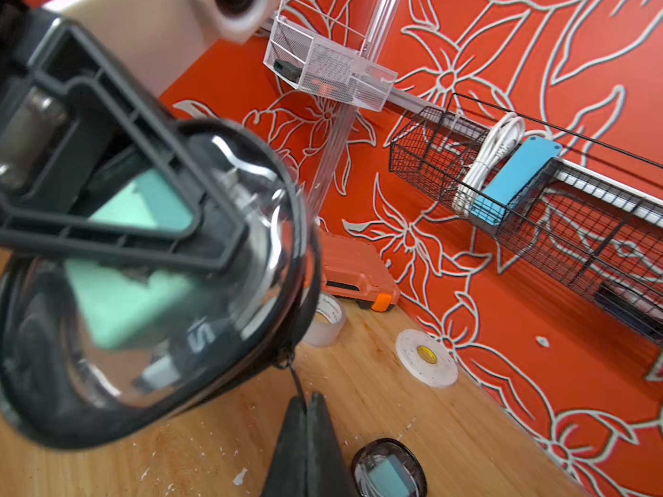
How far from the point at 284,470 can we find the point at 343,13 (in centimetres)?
83.4

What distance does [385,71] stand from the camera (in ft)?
2.147

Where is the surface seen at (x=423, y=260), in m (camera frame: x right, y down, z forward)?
(0.212, 0.023, 0.763)

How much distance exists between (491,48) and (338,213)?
510 millimetres

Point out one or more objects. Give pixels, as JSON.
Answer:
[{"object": "oval black-rimmed pouch", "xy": [139, 347]}, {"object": "teal plug adapter", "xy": [129, 308]}]

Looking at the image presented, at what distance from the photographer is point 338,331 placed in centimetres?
57.8

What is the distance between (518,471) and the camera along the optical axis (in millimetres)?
530

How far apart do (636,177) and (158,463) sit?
729 millimetres

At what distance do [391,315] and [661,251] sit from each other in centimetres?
43.7

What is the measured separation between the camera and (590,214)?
540 millimetres

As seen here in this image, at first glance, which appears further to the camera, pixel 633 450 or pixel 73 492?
pixel 633 450

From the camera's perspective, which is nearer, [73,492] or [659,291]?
[73,492]

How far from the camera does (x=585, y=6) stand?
0.516m

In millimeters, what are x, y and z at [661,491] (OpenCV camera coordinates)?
(488, 335, 529)

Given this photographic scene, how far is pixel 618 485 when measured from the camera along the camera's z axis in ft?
1.837

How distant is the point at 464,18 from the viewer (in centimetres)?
64.3

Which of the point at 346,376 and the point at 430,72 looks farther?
the point at 430,72

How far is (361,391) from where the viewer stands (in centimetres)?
52.7
